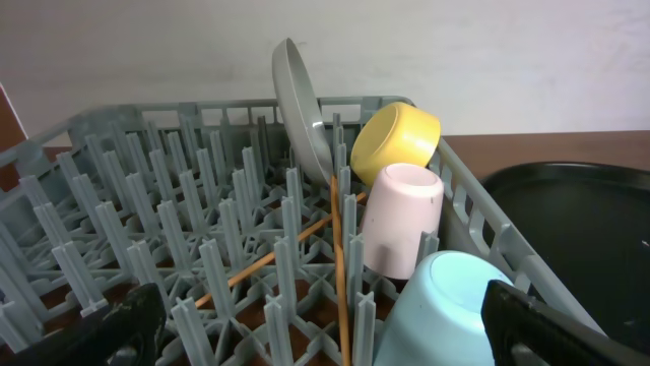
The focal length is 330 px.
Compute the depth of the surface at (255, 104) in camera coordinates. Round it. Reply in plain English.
The z-distance from the camera to the surface at (255, 104) is 0.50 metres.

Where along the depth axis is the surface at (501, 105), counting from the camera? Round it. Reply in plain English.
From the viewpoint of this photo, the surface at (501, 105) is 0.60 metres away.

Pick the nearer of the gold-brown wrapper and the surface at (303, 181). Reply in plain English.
I can't spot any gold-brown wrapper.

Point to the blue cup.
(447, 305)

